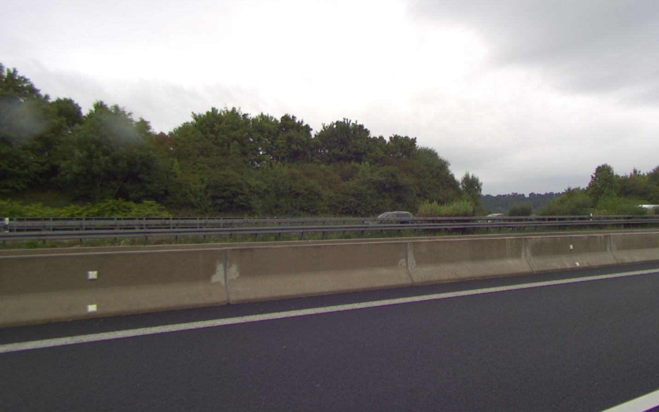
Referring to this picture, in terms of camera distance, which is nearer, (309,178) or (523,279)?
(523,279)

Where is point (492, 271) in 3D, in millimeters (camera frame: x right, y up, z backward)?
(3480, -1346, -9565)

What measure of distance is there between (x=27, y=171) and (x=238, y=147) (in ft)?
68.1

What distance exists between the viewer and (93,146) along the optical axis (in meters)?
36.9

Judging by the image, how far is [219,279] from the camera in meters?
6.91

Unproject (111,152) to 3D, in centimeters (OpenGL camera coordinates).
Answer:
(-1800, 424, -3791)

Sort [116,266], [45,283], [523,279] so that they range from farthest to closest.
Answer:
1. [523,279]
2. [116,266]
3. [45,283]

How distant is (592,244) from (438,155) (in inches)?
2207

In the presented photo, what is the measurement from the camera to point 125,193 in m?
42.2

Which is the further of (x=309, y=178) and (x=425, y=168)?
(x=425, y=168)

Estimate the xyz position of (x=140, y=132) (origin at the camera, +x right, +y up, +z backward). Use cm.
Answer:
(-1646, 616, -3990)

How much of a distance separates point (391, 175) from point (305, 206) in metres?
10.9

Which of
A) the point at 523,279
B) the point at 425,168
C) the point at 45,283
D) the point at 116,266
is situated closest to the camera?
the point at 45,283

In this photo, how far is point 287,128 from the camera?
55.1 meters

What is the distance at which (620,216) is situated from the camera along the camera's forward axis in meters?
40.0

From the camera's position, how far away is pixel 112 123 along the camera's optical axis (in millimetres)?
37737

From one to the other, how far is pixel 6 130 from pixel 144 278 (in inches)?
1523

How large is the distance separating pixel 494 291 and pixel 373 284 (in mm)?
2085

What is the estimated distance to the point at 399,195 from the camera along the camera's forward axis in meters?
54.5

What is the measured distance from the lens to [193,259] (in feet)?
22.2

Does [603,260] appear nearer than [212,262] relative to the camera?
No

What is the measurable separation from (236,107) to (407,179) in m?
22.0

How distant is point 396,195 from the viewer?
179ft
